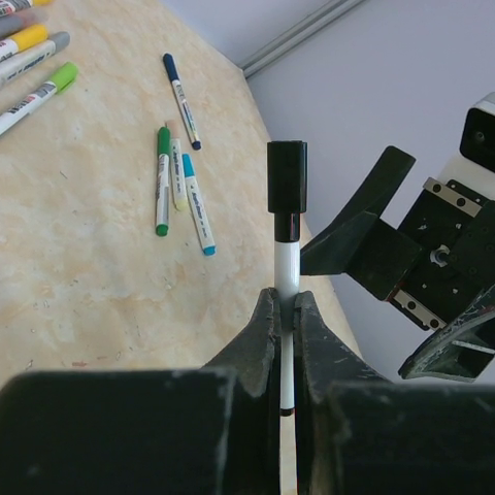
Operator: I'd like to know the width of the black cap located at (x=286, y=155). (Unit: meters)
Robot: 0.012 metres.
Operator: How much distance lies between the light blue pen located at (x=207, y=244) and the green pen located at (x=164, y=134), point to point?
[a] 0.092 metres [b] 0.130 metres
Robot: [b] 0.130 metres
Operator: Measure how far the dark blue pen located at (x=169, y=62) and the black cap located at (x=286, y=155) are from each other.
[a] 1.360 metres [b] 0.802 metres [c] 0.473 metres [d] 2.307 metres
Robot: [c] 0.473 metres
